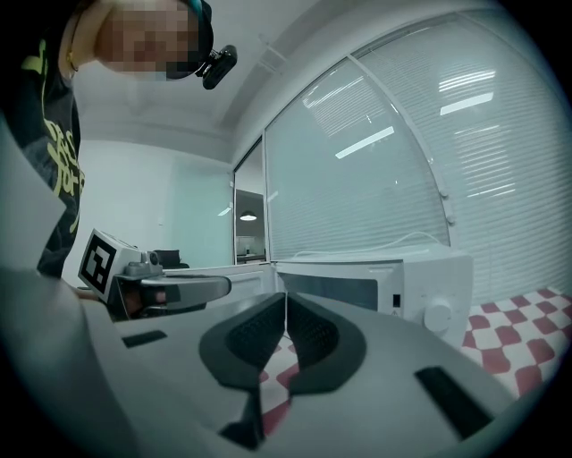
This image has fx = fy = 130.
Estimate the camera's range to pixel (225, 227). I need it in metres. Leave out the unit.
1.69
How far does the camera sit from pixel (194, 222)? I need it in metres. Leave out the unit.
1.45
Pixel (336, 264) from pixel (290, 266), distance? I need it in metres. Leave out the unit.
0.13
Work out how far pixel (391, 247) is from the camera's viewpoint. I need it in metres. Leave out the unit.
0.44
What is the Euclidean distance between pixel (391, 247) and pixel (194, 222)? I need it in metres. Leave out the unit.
1.83
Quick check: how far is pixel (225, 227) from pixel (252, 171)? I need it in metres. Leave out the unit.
0.82
